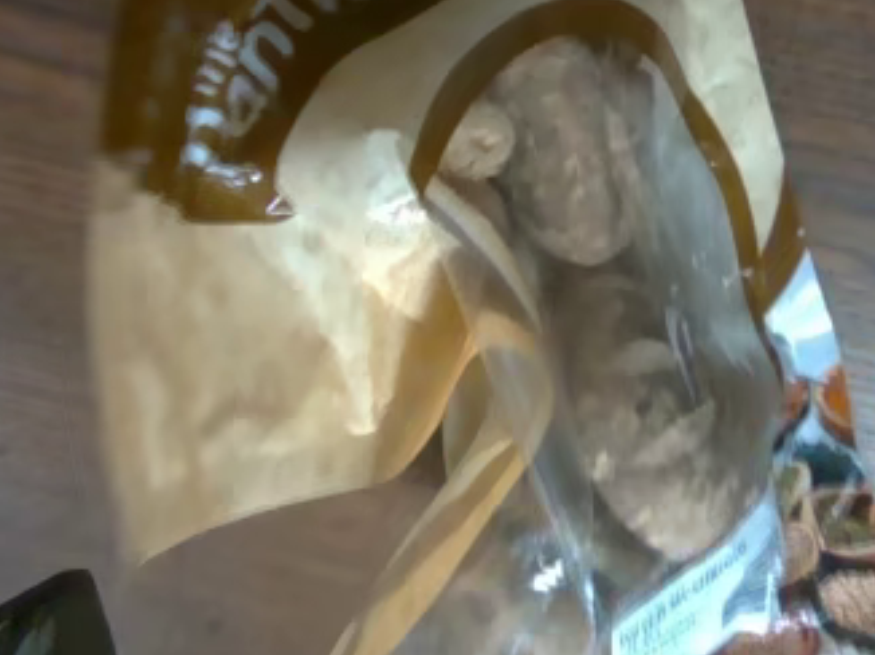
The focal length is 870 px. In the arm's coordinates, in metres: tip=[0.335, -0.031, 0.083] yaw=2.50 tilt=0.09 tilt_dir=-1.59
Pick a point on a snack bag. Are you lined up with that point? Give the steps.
Snack bag: pixel (554, 328)
Where the gripper would land: (584, 430)
Offset right in the picture ≈ -0.005 m
Offset up in the picture ≈ 0.015 m
Picture right, in the arm's axes = (cos(yaw), sin(yaw)) = (cos(2.50), sin(2.50)) = (-0.801, 0.598)
Picture up, in the arm's axes = (-sin(yaw), cos(yaw)) = (-0.598, -0.801)
Move = offset right × picture right + offset up × picture up = -0.005 × (-0.801, 0.598) + 0.015 × (-0.598, -0.801) = (-0.005, -0.015) m
Goal = tip + move = (0.335, -0.031) + (-0.005, -0.015) = (0.330, -0.046) m
Length of the move = √((-0.005)² + (-0.015)²) = 0.016 m
Lined up (within 0.02 m)? 0.016 < 0.02, so yes
